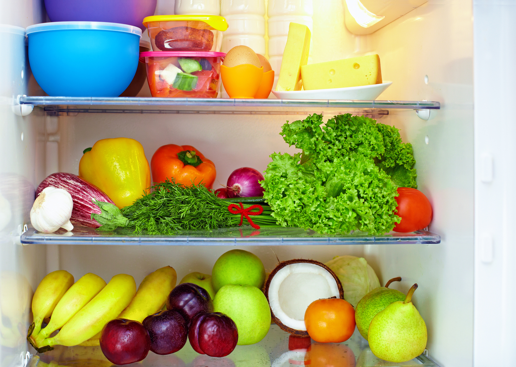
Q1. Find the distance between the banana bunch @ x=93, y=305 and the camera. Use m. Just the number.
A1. 0.808

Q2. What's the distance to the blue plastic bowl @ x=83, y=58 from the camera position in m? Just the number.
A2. 0.772

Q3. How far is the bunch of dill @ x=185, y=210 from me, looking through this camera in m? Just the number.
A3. 0.806

